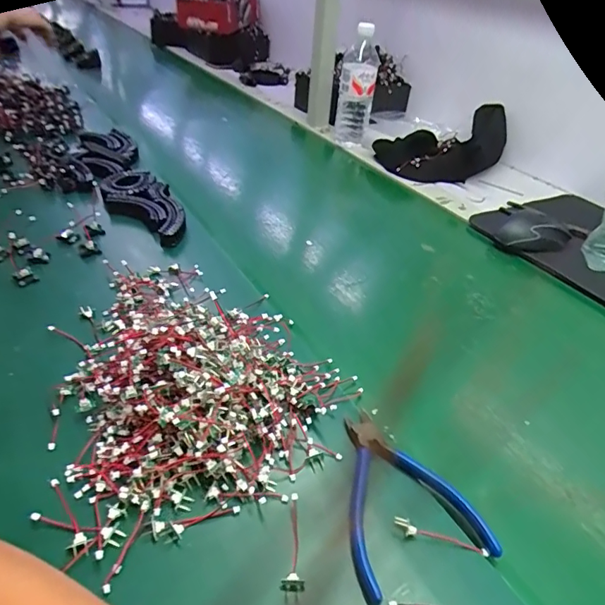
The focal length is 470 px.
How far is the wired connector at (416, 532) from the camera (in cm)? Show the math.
Edges: (393, 521), (488, 557)
True size ≈ 7.1 cm
Apparent size = √((488 - 393)² + (557 - 521)²) = 102 px
Depth = focal length × true size / apparent size = 470 × 7.1 / 102 = 32.7 cm
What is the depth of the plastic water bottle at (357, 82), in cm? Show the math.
Edges: (368, 22), (348, 144)
True size ≈ 25.9 cm
Apparent size = √((368 - 348)² + (144 - 22)²) = 124 px
Depth = focal length × true size / apparent size = 470 × 25.9 / 124 = 98.2 cm
